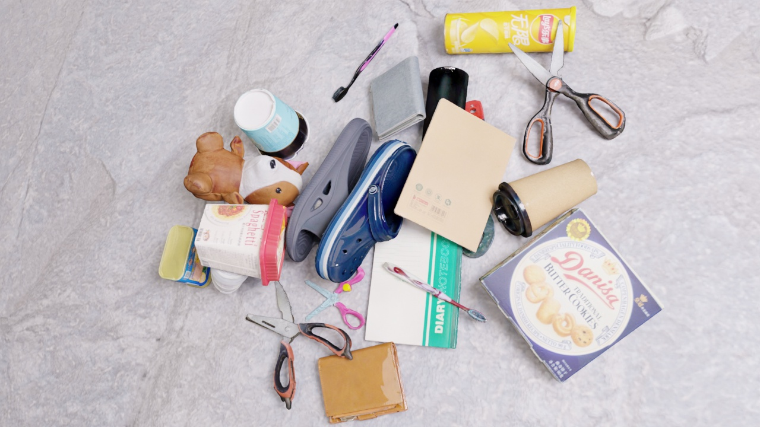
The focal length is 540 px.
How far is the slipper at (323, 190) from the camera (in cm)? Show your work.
Edge pixels: (369, 123), (287, 252)
True size across the view ≈ 25.6 cm
Size in pixels = √((369 − 287)² + (252 − 123)²) = 153 px
Distance = focal length × true size / size in pixels = 540 × 25.6 / 153 = 90.4 cm
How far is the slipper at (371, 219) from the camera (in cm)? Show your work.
Edge pixels: (413, 148), (329, 280)
True size across the view ≈ 24.9 cm
Size in pixels = √((413 − 329)² + (280 − 148)²) = 156 px
Distance = focal length × true size / size in pixels = 540 × 24.9 / 156 = 86.2 cm
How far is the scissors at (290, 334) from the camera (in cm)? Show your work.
Edge pixels: (276, 281), (336, 355)
True size across the view ≈ 15.7 cm
Size in pixels = √((336 − 276)² + (355 − 281)²) = 95 px
Distance = focal length × true size / size in pixels = 540 × 15.7 / 95 = 89.2 cm
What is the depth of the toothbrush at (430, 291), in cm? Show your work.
Edge pixels: (383, 264), (486, 321)
True size across the view ≈ 18.2 cm
Size in pixels = √((486 − 383)² + (321 − 264)²) = 118 px
Distance = focal length × true size / size in pixels = 540 × 18.2 / 118 = 83.3 cm
